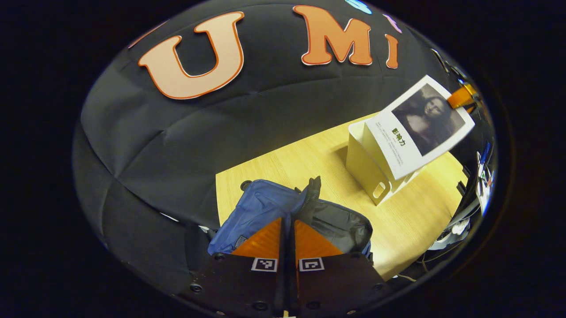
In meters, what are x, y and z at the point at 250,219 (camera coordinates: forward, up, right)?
(0.347, -0.177, -0.087)

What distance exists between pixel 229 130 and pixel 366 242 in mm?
601

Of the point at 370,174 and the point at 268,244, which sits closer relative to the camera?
the point at 268,244

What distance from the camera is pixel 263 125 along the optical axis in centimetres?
52.1

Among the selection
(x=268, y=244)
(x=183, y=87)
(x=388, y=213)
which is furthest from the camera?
(x=388, y=213)

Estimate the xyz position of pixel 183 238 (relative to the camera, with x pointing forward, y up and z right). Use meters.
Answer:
(0.412, -0.377, -0.426)

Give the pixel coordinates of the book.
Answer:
(420,123)

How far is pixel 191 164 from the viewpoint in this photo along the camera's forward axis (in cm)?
51.1

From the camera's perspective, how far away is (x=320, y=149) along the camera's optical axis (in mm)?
609

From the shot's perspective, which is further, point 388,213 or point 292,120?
point 292,120

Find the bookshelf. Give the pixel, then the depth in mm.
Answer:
[367, 161], 368 mm

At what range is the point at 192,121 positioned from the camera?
1.277ft

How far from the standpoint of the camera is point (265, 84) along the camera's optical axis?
37.8 cm

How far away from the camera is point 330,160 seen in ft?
1.830

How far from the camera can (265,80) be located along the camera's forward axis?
0.367m

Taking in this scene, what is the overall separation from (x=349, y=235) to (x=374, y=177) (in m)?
0.204

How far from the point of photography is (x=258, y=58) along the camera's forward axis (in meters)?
0.289

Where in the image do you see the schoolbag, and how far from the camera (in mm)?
(265,208), 369 mm

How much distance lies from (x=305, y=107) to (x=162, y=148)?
1.917ft

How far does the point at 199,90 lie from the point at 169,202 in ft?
1.732
